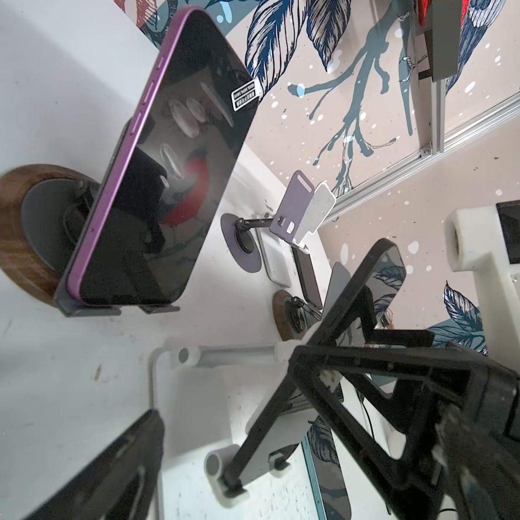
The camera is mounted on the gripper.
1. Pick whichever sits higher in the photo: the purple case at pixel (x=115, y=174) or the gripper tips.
In the photo, the purple case at pixel (x=115, y=174) appears higher than the gripper tips.
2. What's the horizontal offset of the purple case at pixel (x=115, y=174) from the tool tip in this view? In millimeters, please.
Just about 84 millimeters to the left.
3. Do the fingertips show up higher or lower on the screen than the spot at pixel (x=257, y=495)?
In the frame, the fingertips appear higher than the spot at pixel (x=257, y=495).
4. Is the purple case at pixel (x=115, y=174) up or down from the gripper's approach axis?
It's up in the gripper's frame.
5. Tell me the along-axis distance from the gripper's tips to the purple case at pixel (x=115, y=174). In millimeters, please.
71 millimeters forward.
